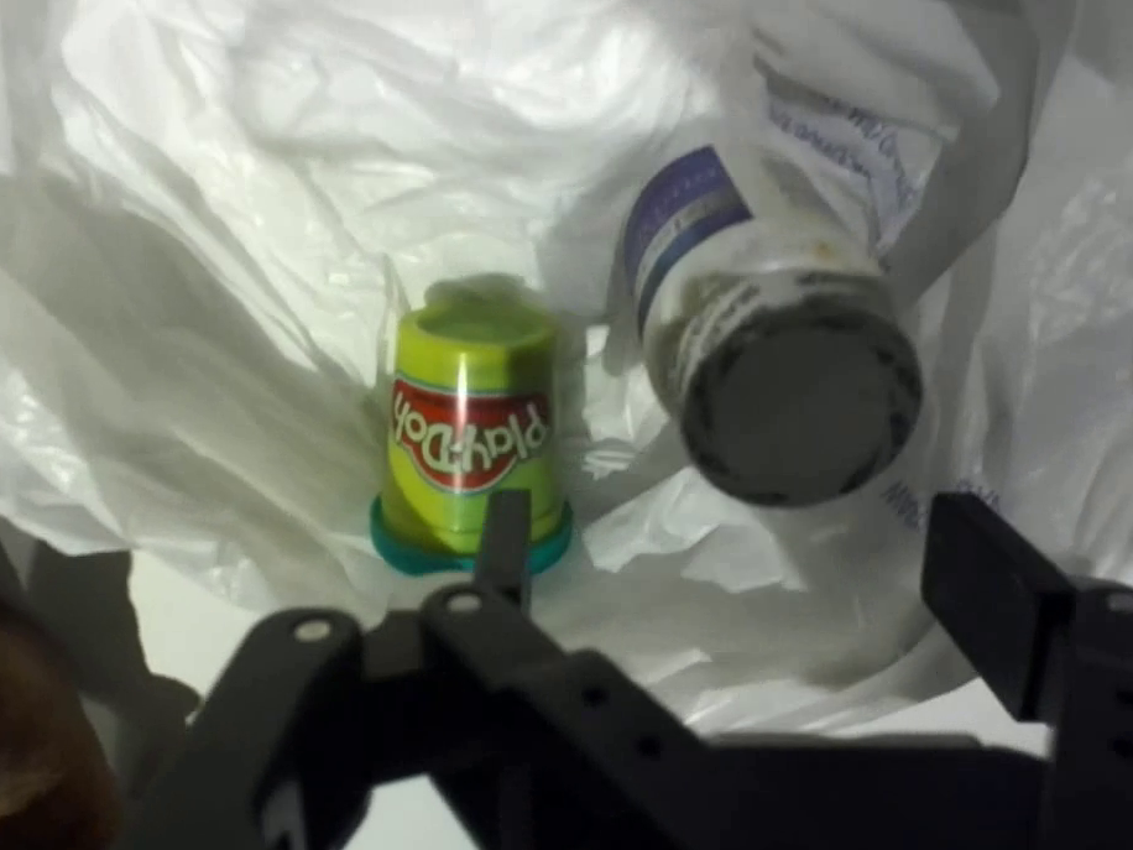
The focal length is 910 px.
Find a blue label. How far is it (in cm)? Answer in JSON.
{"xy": [690, 204], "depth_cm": 17.5}
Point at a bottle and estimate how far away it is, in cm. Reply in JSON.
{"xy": [778, 350], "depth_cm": 14.1}
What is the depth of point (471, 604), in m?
0.119
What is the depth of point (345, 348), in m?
0.228
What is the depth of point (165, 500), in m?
0.189
